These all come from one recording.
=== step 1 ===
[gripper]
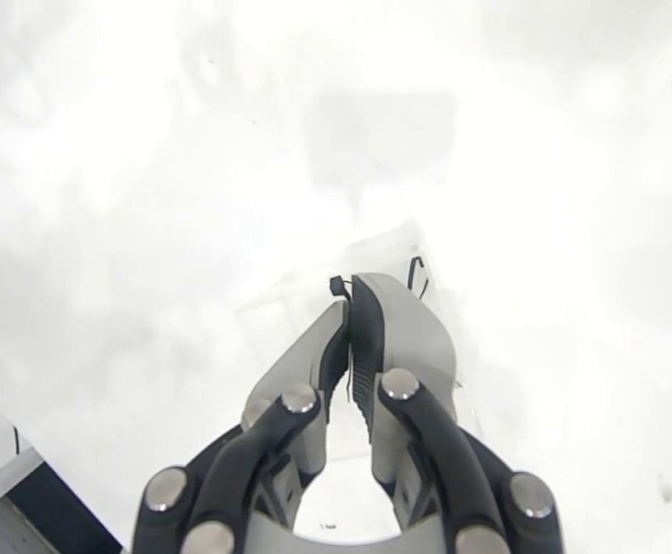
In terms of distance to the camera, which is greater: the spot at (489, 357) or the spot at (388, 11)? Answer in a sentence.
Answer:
Of the spot at (489, 357) and the spot at (388, 11), the one with the larger depth is the spot at (489, 357).
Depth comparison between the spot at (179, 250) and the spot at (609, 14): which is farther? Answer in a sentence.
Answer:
In terms of distance to the camera, between the spot at (179, 250) and the spot at (609, 14) the larger belongs to the spot at (179, 250).
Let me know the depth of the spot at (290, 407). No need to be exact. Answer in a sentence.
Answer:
From the lens, the spot at (290, 407) is about 82 millimetres away.
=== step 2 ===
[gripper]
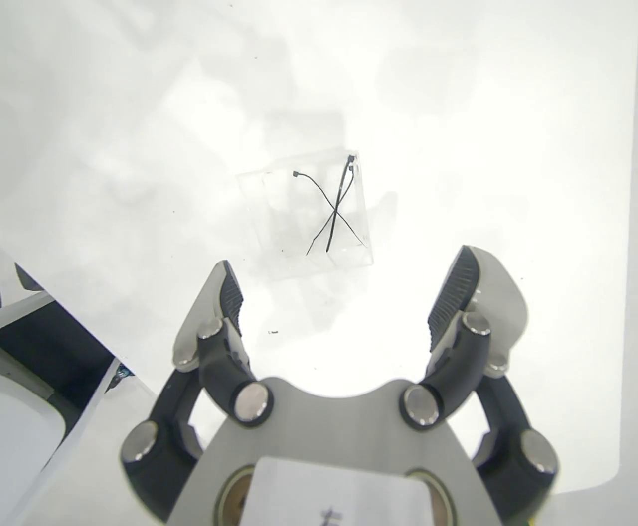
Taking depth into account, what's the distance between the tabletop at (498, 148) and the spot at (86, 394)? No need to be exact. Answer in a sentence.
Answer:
The tabletop at (498, 148) and the spot at (86, 394) sit about 857 millimetres from each other.
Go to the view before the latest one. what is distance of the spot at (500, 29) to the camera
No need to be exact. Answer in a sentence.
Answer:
From where the picture was taken, the spot at (500, 29) is about 151 millimetres away.
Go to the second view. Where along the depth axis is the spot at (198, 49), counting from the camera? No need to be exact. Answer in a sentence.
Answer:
Measured from the camera, the spot at (198, 49) is 167 millimetres away.
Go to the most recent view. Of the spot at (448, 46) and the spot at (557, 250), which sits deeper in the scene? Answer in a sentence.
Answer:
Of the spot at (448, 46) and the spot at (557, 250), the one sitting further away is the spot at (557, 250).
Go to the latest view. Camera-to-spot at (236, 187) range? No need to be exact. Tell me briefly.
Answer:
The spot at (236, 187) is at a depth of 203 millimetres.
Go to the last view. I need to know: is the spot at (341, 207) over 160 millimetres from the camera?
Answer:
yes
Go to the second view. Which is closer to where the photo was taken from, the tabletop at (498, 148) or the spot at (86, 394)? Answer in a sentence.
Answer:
Looking at the tabletop at (498, 148) and the spot at (86, 394), the camera sits closer to the tabletop at (498, 148).
